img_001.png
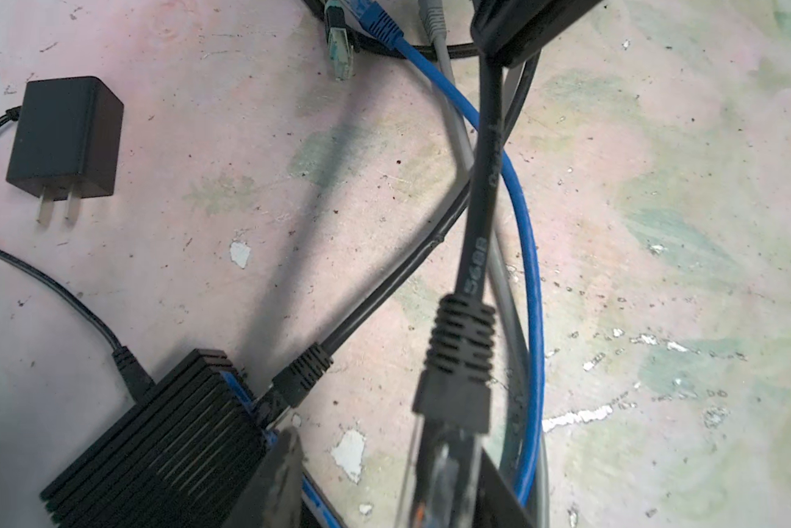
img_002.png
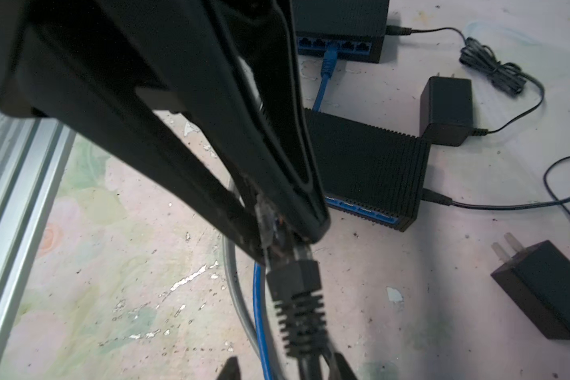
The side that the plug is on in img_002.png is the right.
